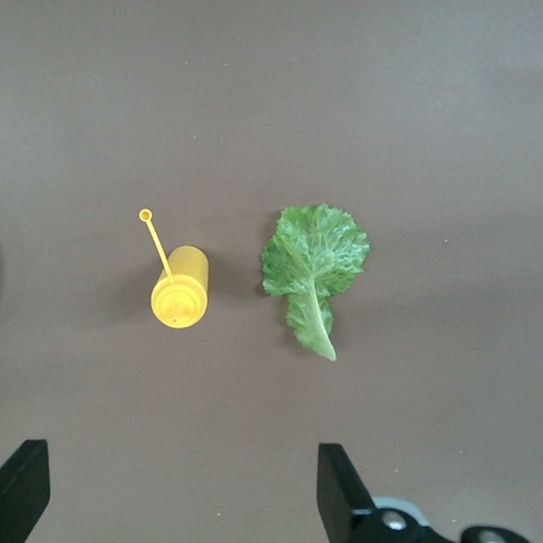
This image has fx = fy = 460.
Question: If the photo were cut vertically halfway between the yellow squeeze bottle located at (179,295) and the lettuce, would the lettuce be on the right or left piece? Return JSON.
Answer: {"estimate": "right"}

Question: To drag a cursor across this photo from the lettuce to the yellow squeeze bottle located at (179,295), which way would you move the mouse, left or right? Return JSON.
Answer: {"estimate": "left"}

